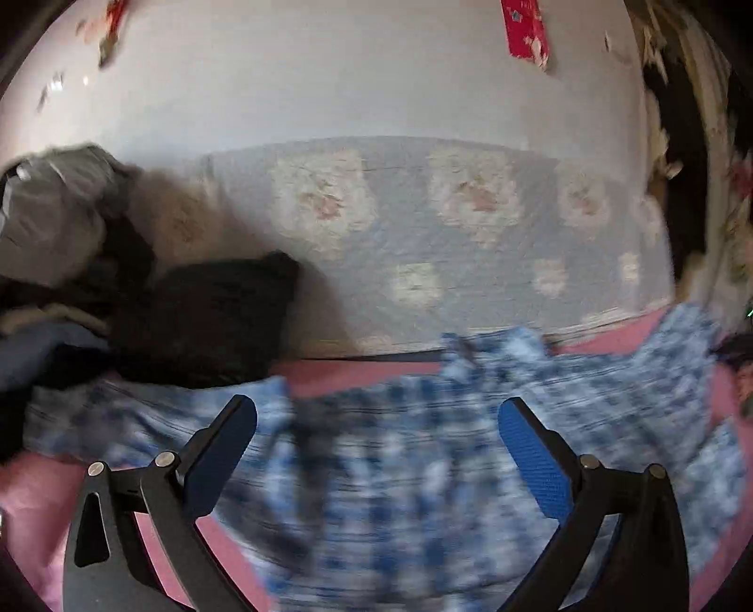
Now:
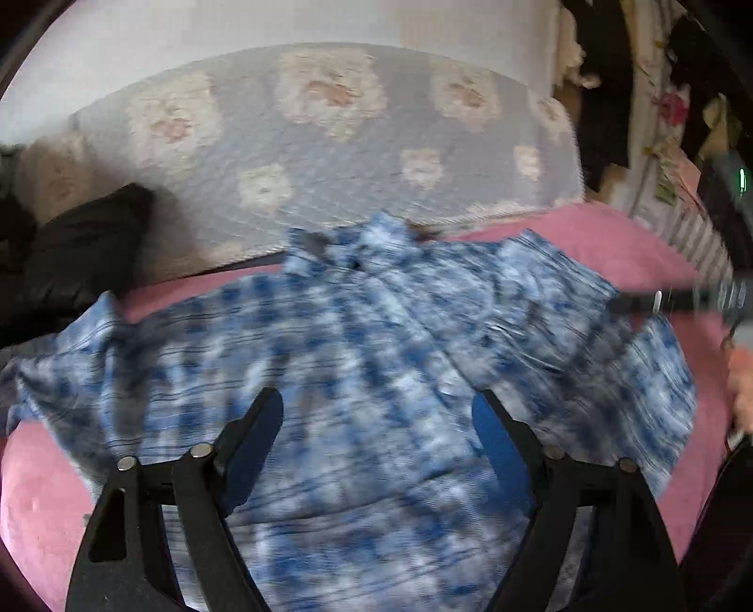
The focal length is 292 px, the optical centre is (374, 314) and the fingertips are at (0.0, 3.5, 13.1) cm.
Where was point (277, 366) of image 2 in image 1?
[451, 468]
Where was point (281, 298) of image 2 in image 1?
[444, 402]
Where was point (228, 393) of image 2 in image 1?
[412, 489]
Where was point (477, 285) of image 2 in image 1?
[599, 398]
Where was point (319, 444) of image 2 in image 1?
[490, 531]
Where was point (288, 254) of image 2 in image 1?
[448, 360]
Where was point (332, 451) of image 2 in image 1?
[500, 537]
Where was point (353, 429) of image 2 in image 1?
[514, 519]
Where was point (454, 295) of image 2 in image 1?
[583, 409]
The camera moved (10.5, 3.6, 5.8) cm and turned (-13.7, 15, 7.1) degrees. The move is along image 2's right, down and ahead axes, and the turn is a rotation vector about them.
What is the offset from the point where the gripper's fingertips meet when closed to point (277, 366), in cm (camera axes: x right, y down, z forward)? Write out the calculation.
Same point in image 1: (451, 468)
Lens distortion: too large to triangulate
Estimated depth ≈ 23.1 cm
Right of the camera ≈ -8.0 cm
Down from the camera ≈ 4.4 cm
From the fingertips = (right, down, depth) - fingertips = (-8.0, 4.4, 23.1) - (0.0, 3.5, 13.1) = (-8.0, 0.9, 10.0) cm
If I closed now, would that point be between the fingertips? no
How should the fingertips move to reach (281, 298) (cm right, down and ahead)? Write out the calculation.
Same point in image 1: (444, 402)
Lens distortion: too large to triangulate
Estimated depth ≈ 31.7 cm
Right of the camera ≈ -10.5 cm
Down from the camera ≈ -1.7 cm
From the fingertips = (right, down, depth) - fingertips = (-10.5, -1.7, 31.7) - (0.0, 3.5, 13.1) = (-10.5, -5.2, 18.6) cm
If I closed now, would that point be between the fingertips? no
